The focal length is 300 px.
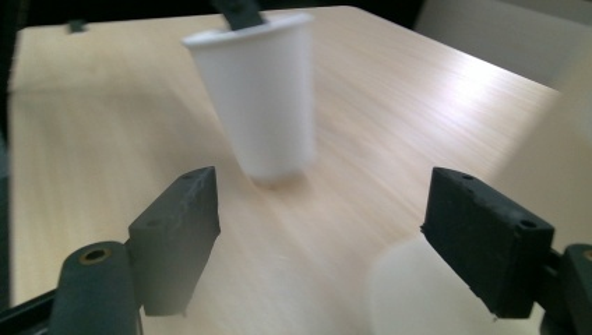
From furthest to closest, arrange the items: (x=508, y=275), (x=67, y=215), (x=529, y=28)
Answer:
(x=529, y=28) > (x=67, y=215) > (x=508, y=275)

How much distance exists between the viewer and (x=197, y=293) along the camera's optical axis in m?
0.159

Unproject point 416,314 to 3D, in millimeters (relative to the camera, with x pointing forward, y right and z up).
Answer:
(152, 62, -74)

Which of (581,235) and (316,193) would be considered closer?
(581,235)

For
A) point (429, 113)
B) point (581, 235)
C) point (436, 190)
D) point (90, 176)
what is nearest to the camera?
point (436, 190)

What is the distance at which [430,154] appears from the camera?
27.5 cm

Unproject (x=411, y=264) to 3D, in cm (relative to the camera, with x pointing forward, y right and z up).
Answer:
(17.4, 6.7, -5.6)

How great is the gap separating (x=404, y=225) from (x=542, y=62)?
1528 millimetres

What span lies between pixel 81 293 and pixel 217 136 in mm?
234

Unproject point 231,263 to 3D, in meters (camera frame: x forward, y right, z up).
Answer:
(0.175, -0.037, -0.055)

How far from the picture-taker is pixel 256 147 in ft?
0.677

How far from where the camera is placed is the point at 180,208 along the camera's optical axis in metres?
0.073

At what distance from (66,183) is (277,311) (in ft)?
0.559

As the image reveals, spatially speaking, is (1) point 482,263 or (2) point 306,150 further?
(2) point 306,150

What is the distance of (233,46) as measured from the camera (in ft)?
0.542

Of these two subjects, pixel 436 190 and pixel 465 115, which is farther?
pixel 465 115

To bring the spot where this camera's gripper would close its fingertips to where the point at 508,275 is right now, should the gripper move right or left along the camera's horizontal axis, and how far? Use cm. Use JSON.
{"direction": "right", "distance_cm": 4.0}

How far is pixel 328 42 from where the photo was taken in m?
0.481

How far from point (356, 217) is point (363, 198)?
19 mm

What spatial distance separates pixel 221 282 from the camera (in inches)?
6.51

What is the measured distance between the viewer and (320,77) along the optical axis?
1.236ft

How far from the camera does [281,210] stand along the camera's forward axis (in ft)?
0.682

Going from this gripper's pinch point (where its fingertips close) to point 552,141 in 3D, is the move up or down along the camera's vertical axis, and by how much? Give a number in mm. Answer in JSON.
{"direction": "up", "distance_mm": 22}

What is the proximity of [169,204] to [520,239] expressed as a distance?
80mm

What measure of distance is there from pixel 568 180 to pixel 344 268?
0.125m

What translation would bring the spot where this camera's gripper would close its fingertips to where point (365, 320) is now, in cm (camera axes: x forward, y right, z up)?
(4.4, 2.8, -7.1)

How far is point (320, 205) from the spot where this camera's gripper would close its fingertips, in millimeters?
104
